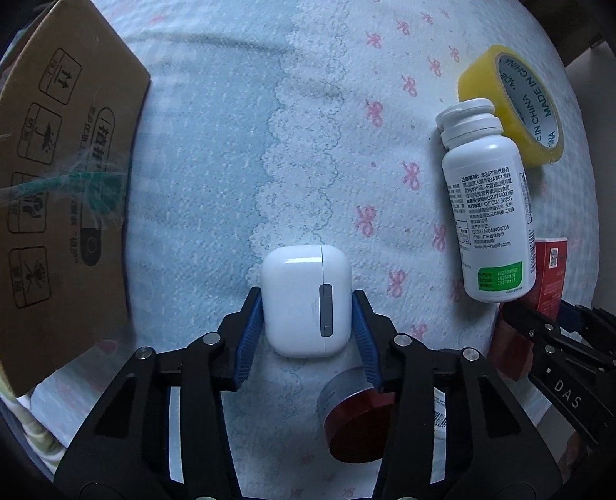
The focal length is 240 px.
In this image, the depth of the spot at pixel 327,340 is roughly 10 cm.
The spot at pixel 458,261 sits 12 cm from the camera.
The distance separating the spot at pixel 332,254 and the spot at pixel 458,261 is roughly 8 cm.
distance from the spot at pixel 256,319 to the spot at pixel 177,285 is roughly 5 cm
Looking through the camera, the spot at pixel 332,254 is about 10 cm away.
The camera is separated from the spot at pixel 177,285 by 11 cm.
